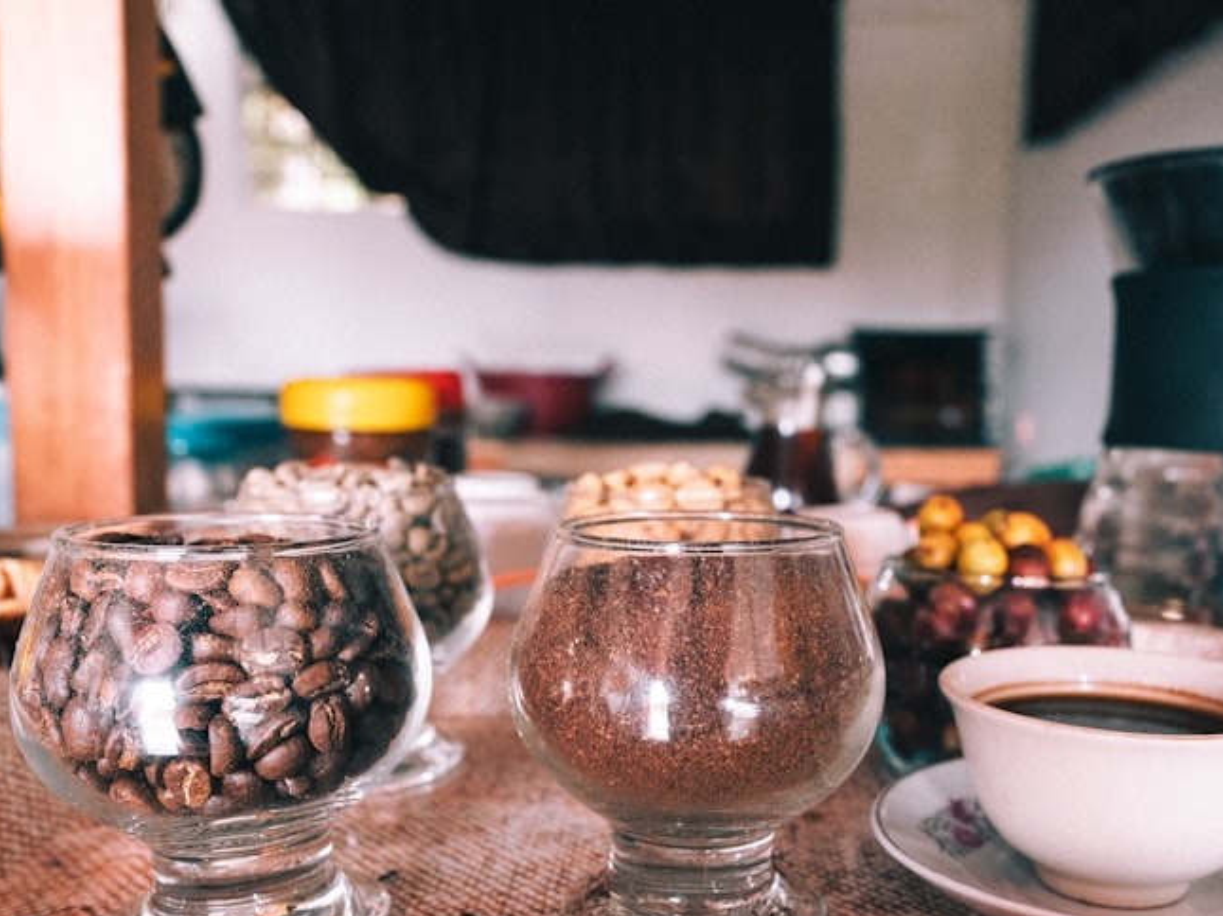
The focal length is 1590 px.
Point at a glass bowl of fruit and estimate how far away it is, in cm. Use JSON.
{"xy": [975, 614], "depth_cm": 55.2}
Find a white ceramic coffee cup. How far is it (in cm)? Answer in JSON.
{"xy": [1142, 778], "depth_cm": 39.4}
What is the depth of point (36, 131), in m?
0.640
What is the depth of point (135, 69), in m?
0.648
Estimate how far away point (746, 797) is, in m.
0.400
